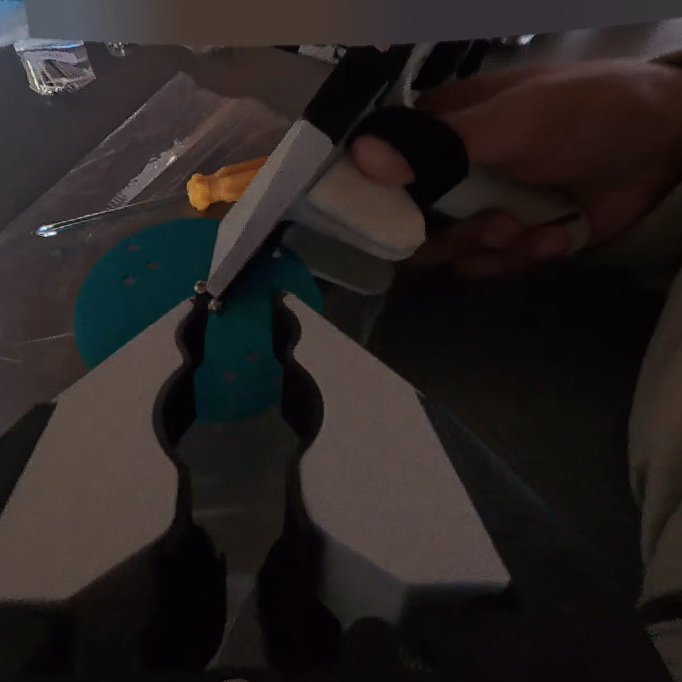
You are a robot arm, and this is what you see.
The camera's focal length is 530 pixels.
Is the separation between point <445, 578> and the camera under 50 millimetres? Format: JSON -> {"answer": false}
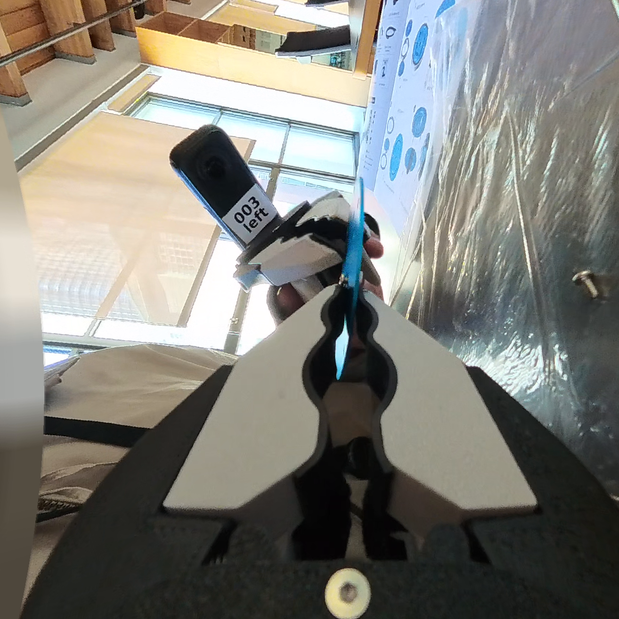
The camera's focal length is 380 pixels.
Is the separation between point <73, 330> and the camera under 1600 millimetres? Format: JSON -> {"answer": false}
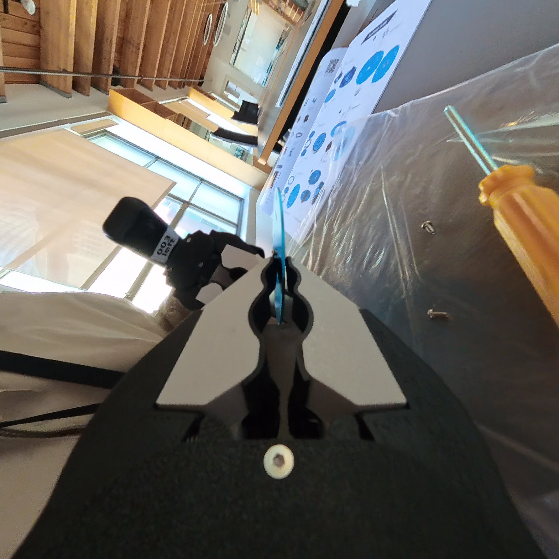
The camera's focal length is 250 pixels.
Is the separation between point <293, 142> and the camera under 800 millimetres? Format: JSON -> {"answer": true}
